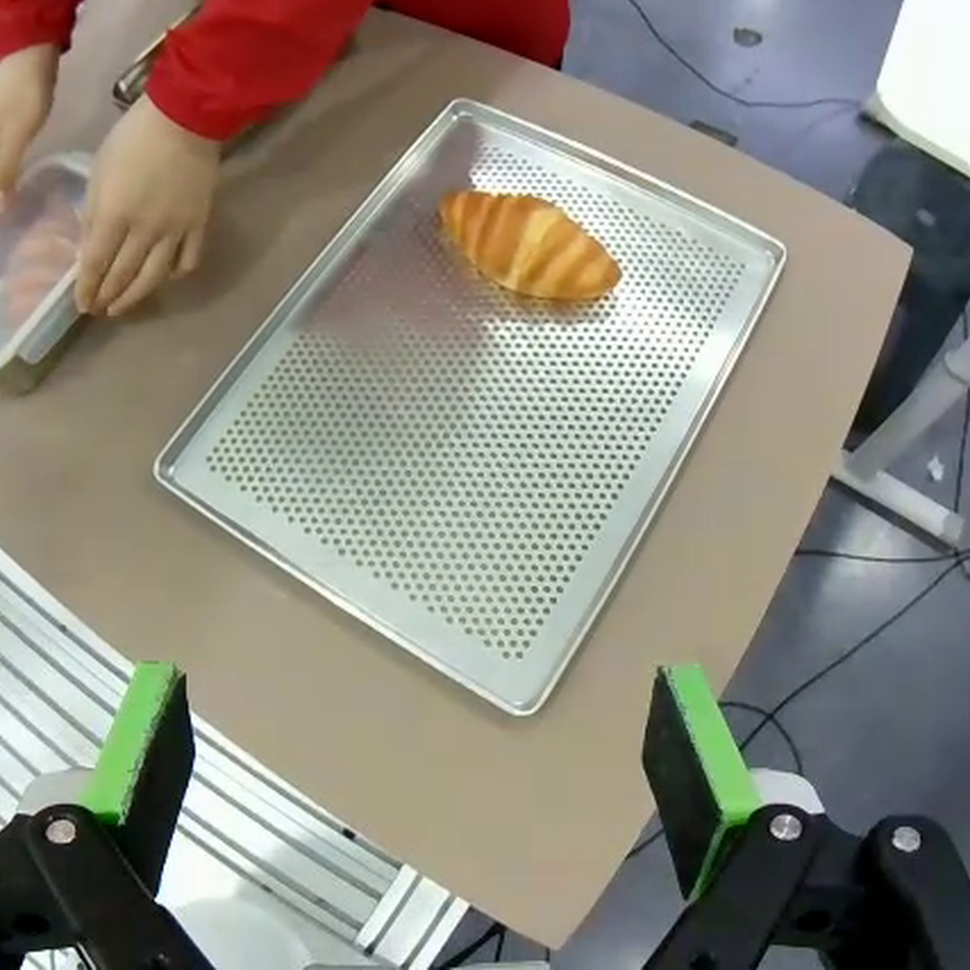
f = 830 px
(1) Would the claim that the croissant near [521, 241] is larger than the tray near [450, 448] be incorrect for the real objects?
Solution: yes
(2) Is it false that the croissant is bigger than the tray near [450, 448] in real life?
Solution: yes
